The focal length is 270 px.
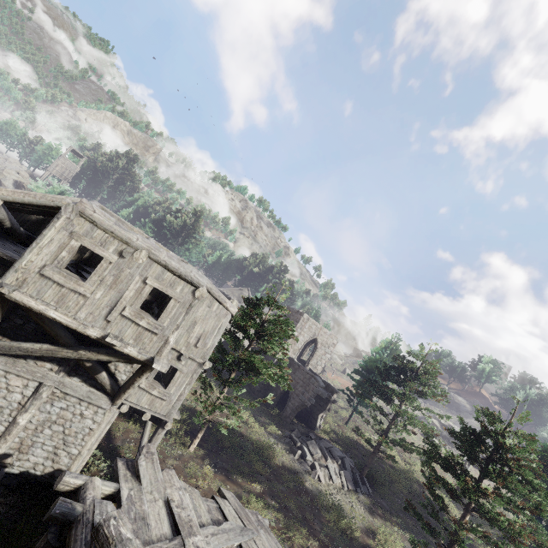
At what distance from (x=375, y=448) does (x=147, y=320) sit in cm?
2054

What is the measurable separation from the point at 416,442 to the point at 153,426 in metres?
36.3

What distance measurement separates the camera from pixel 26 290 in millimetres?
7574

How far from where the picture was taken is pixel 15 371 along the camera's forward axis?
9.20 m

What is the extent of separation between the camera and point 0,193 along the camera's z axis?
8.77 metres

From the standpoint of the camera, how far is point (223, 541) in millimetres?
5422

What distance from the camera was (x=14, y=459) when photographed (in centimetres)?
941

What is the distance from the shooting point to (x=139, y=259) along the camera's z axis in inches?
342

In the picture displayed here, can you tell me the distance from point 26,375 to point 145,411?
169 inches

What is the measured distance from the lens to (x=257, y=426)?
21375 mm

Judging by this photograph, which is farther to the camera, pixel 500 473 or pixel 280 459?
pixel 280 459

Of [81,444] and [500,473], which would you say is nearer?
[81,444]

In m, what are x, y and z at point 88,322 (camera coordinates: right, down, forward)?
(-5.56, 1.45, 8.22)

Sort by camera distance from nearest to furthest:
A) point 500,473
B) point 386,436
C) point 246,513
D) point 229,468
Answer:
1. point 246,513
2. point 500,473
3. point 229,468
4. point 386,436

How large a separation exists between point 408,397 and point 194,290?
17414 millimetres

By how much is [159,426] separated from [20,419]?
4.70 m

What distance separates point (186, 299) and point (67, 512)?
5.83m

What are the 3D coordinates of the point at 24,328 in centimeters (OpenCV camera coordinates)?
(-845, 184, 927)

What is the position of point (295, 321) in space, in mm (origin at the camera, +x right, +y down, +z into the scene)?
(2316, 5041, 29062)

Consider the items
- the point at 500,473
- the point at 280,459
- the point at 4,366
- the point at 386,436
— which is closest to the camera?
the point at 4,366

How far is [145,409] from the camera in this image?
442 inches

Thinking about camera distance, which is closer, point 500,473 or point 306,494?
point 500,473

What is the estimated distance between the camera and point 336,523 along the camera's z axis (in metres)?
14.4
